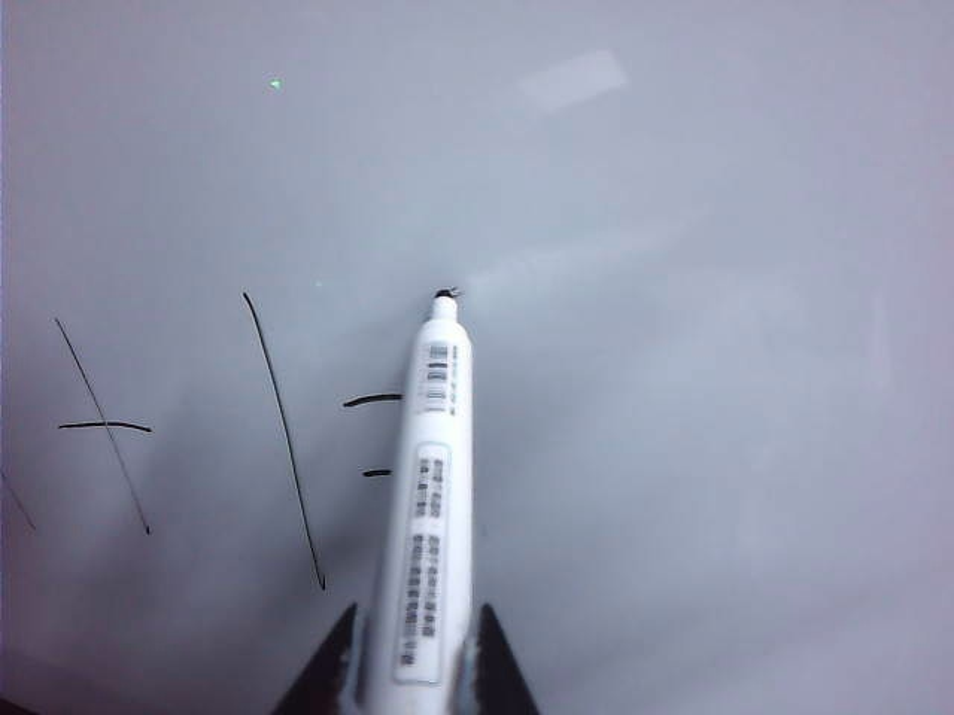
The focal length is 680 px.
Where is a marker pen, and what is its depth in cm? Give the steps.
Position in the image: (425, 508)
Edge pixels: (392, 502), (473, 515)
Apparent span = √((473 − 392)² + (515 − 502)²) = 82 px
Real span ≈ 1.4 cm
Depth = focal length × real span ÷ apparent span = 680 × 1.4 ÷ 82 = 11.6 cm
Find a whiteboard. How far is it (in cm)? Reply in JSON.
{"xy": [701, 298], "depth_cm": 15.2}
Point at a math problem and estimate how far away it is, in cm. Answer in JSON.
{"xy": [286, 434], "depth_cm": 23.6}
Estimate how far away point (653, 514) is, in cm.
18.4
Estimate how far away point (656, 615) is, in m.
0.199
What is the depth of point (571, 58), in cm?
14.2
